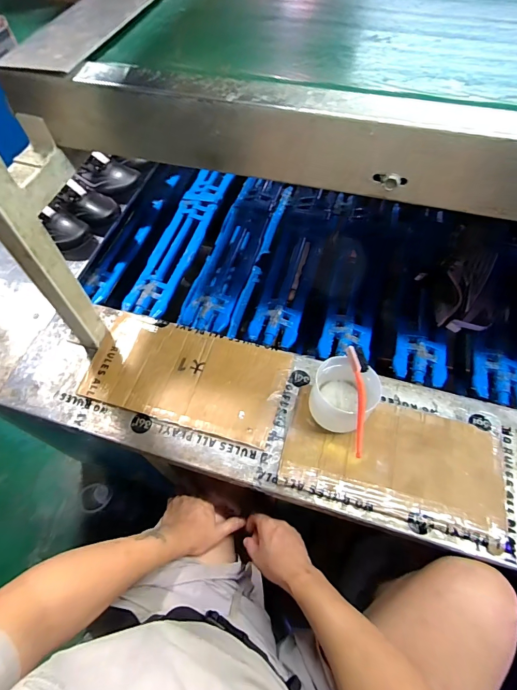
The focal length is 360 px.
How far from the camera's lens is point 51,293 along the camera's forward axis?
518 mm

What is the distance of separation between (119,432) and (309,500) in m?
0.31

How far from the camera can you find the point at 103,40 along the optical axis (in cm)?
41.5

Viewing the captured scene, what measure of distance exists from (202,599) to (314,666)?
0.550 ft

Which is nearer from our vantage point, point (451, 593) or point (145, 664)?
point (145, 664)

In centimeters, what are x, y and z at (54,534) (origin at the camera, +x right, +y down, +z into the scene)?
(-66.2, 61.5, 113.0)

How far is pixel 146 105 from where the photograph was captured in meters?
0.39

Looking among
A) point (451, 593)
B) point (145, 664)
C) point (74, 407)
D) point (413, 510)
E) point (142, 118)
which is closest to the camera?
point (145, 664)

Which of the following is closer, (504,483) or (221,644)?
(221,644)

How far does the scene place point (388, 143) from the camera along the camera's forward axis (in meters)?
0.36

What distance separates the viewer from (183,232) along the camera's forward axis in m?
0.87

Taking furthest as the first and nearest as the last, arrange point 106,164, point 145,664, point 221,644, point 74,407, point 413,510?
point 106,164 > point 74,407 > point 413,510 > point 221,644 > point 145,664

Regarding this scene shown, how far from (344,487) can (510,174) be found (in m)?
0.42

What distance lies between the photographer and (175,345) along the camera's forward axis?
644mm

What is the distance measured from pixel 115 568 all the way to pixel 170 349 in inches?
13.33

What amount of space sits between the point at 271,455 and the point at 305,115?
0.43m

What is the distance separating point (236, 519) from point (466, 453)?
0.38 metres

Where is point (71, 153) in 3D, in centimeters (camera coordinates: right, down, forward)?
(-24.5, -24.9, 47.6)

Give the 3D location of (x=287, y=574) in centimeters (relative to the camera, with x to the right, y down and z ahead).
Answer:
(4.0, 32.0, 49.3)

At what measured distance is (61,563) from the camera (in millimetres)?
381

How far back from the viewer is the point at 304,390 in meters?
0.60

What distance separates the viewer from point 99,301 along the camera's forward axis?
76.6 centimetres
